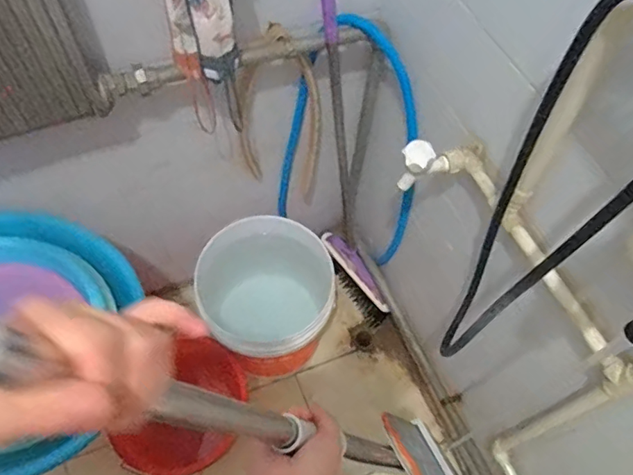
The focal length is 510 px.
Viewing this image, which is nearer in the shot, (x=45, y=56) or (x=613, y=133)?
(x=613, y=133)

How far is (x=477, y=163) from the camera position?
2.513ft

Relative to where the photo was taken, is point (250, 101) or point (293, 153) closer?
point (250, 101)

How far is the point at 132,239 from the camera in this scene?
1.19 m

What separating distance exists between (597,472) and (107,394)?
2.660 feet

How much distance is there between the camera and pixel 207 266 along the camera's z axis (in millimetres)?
1191

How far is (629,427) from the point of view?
26.50 inches

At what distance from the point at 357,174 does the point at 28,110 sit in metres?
0.70

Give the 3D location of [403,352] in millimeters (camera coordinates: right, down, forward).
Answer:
(235, 310, 1360)

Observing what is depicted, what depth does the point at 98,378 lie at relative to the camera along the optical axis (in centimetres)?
22.3

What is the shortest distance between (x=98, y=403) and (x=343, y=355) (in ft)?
3.94

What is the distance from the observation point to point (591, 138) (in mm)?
569

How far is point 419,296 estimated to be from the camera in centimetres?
119.6

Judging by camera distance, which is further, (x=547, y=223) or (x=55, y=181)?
(x=55, y=181)

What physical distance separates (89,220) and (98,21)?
462mm

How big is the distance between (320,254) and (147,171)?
1.426 ft

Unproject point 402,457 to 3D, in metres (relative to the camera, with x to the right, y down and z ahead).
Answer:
(0.123, 0.316, 0.717)

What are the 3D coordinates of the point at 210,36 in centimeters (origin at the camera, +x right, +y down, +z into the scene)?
(-14.5, -27.4, 71.9)

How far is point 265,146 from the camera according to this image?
3.731 feet

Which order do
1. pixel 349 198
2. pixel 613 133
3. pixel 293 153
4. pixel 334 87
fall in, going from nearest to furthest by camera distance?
pixel 613 133 → pixel 334 87 → pixel 293 153 → pixel 349 198

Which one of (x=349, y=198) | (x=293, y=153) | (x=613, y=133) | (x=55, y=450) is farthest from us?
(x=349, y=198)

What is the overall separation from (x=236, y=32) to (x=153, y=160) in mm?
309

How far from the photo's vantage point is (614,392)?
2.047ft
